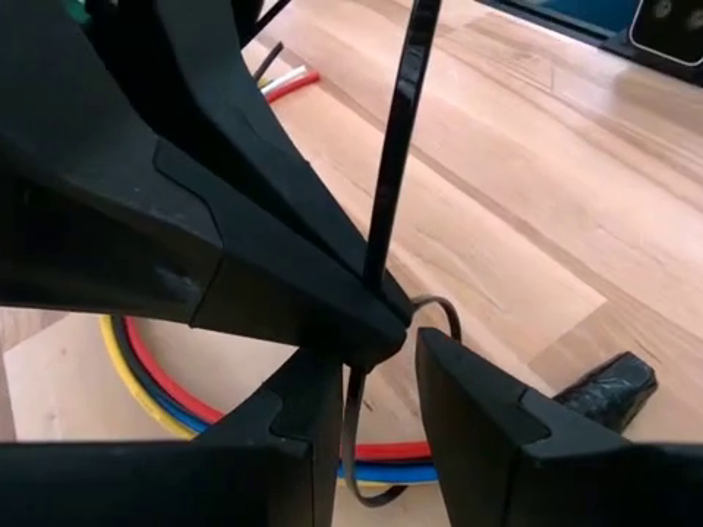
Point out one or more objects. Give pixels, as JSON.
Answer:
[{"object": "thin dark ziptie", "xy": [396, 147]}]

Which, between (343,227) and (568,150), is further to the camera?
(568,150)

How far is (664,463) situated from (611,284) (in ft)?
0.556

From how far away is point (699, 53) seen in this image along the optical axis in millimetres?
238

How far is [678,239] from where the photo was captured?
19.5cm

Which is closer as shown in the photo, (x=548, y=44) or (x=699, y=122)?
(x=699, y=122)

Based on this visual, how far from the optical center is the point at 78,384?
0.680 feet

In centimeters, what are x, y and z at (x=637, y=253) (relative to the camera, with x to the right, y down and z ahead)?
(11.7, -0.4, 19.4)

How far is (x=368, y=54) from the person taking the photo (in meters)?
0.324

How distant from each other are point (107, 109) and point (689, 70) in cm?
28.6

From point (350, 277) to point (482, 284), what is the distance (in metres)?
0.125

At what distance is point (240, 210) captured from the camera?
7.8 cm

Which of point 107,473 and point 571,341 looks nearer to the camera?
point 107,473

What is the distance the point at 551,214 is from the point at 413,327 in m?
0.084

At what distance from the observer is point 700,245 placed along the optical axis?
0.630 feet

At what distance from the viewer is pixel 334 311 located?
0.086 meters

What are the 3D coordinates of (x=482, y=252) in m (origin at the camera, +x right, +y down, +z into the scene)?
(0.057, -0.005, 0.209)

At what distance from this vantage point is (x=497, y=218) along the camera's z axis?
219mm
